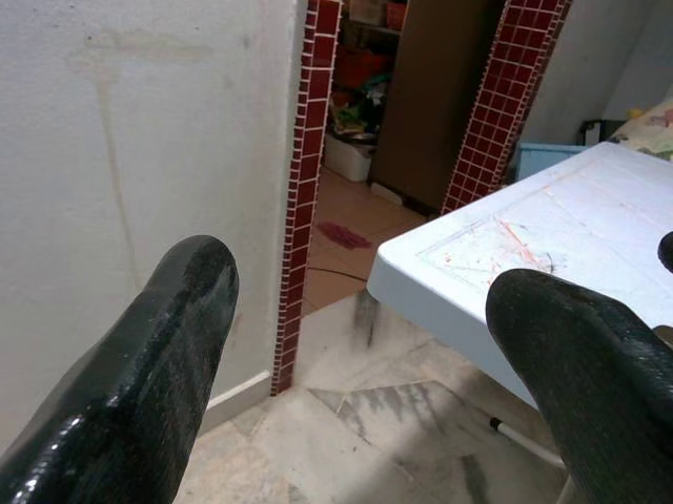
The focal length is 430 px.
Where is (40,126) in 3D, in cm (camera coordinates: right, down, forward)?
(-34.5, -14.0, 49.4)

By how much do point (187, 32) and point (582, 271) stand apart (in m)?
0.546

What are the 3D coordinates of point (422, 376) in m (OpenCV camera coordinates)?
(0.233, 0.360, 1.191)

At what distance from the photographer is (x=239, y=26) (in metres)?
0.600

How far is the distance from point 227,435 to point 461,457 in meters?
0.541

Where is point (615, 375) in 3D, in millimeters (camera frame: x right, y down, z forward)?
(42, 19, 64)

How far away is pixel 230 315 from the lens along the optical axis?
10.0 centimetres

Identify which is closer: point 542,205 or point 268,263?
point 542,205

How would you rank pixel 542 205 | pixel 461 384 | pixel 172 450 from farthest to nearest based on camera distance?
pixel 461 384 > pixel 542 205 > pixel 172 450

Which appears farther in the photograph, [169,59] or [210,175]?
[210,175]

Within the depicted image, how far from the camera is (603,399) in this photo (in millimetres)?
66

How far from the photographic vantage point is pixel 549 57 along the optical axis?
4.182 ft

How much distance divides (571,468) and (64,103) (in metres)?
0.595

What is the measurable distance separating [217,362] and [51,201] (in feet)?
1.854

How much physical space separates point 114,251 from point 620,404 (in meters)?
0.673

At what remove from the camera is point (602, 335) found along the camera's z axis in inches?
2.69

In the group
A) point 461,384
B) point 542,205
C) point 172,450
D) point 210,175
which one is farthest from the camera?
point 461,384

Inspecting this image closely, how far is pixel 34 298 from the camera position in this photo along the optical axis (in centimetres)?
57.7

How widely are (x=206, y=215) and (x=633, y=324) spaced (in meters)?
0.696

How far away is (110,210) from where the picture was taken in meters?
0.594

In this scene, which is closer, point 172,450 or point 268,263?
point 172,450

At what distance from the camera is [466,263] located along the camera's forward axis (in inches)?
14.78

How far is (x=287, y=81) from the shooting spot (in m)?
0.695
